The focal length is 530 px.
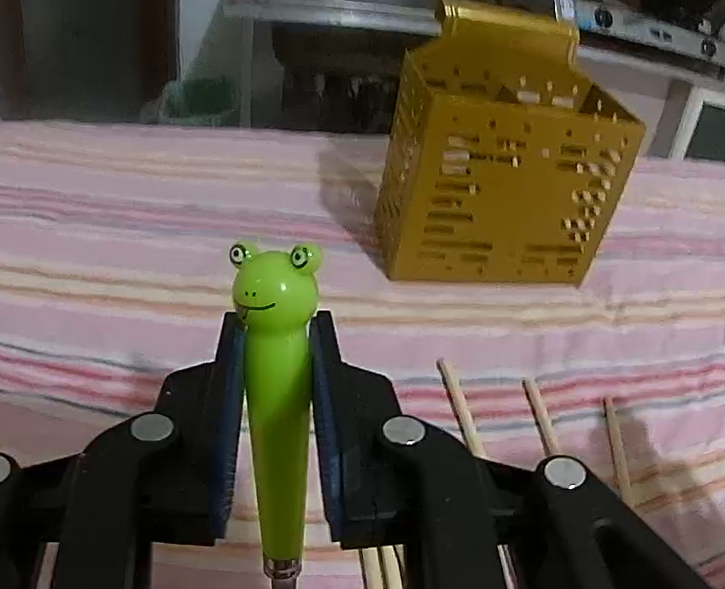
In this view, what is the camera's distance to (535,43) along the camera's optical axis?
0.319 m

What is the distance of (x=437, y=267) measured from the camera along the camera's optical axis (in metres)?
0.345

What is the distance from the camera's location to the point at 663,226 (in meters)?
0.442

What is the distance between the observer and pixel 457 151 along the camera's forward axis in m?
0.287

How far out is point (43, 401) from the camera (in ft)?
0.741

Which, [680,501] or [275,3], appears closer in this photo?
[680,501]

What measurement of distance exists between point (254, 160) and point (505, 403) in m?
0.276

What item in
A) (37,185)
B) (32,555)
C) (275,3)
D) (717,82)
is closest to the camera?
(32,555)

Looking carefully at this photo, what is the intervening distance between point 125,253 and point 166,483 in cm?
27.8

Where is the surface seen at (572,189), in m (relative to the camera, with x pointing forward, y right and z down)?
(0.315, 0.136, -0.062)

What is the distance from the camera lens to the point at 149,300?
0.954 ft

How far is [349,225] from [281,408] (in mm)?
276

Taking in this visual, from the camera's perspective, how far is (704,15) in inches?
46.02

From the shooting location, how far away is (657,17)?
3.702 ft

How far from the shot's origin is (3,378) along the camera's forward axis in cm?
22.7

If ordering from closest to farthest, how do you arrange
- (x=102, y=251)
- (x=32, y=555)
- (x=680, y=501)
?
(x=32, y=555)
(x=680, y=501)
(x=102, y=251)

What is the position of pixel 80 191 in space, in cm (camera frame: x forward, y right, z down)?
(34.9, -21.0, -7.3)

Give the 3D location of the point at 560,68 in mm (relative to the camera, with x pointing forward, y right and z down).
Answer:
(334, 147, -152)

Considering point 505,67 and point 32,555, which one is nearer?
point 32,555

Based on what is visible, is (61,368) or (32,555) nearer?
(32,555)

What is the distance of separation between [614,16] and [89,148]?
3.950 feet

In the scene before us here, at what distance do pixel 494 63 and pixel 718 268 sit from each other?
0.291m

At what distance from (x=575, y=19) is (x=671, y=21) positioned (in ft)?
1.491
